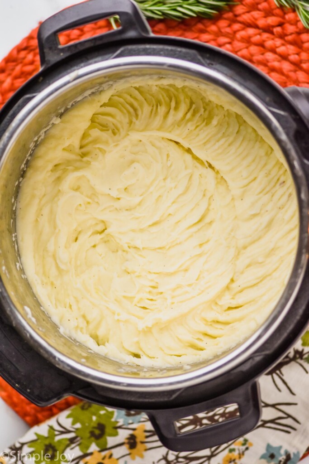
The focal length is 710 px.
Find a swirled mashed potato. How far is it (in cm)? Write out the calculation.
Position in the image: (158, 223)
Edge pixels: (93, 95), (220, 350)
Size in the image = sqrt((220 - 93)^2 + (350 - 95)^2) = 285 px
Physical size: about 22.7 cm
Distance from the camera = focal length * physical size / size in the image = 710 * 22.7 / 285 = 56.6 cm
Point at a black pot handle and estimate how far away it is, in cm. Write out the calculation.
Position in the image: (211, 429)
Edge pixels: (158, 435), (259, 405)
Size in the image = sqrt((259 - 158)^2 + (435 - 405)^2) = 105 px
Physical size: about 7.6 cm
Distance from the camera = focal length * physical size / size in the image = 710 * 7.6 / 105 = 51.4 cm
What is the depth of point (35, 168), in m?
0.554
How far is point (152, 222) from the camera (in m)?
0.576
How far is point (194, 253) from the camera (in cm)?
57.1
